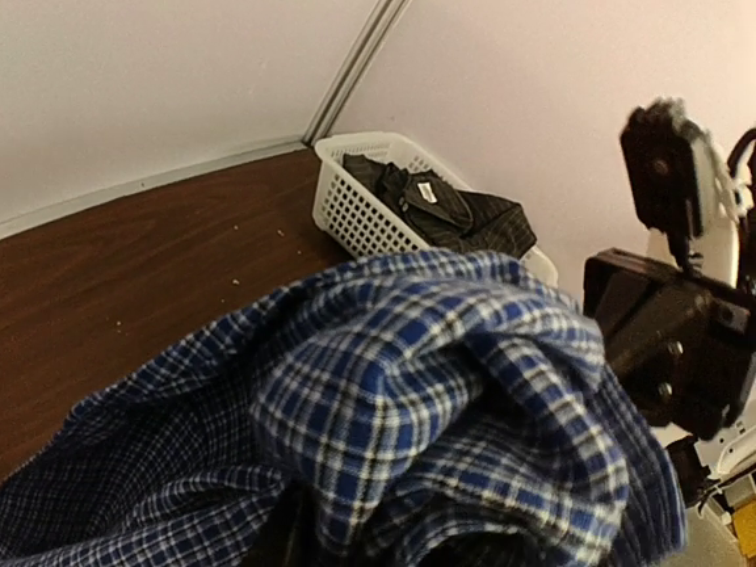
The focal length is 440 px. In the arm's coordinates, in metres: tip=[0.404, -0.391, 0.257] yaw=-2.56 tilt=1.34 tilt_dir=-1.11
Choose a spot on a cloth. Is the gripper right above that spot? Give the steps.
Cloth: pixel (431, 389)
Where the gripper would land: (351, 494)
Error right in the image ≈ -0.003 m
Error up in the image ≈ 0.007 m
Image right, in the arm's axes = (cos(yaw), sin(yaw)) = (cos(-2.56), sin(-2.56)) = (-0.836, -0.549)
Image up, in the arm's axes = (-sin(yaw), cos(yaw)) = (0.549, -0.836)
Move = error right × image right + error up × image up = -0.003 × (-0.836, -0.549) + 0.007 × (0.549, -0.836) = (0.006, -0.004) m
Target = tip + move = (0.404, -0.391) + (0.006, -0.004) = (0.410, -0.395) m
Distance to move = √(0.006² + (-0.004)²) = 0.007 m
Lined up (within 0.02 m)? 0.007 < 0.02, so yes
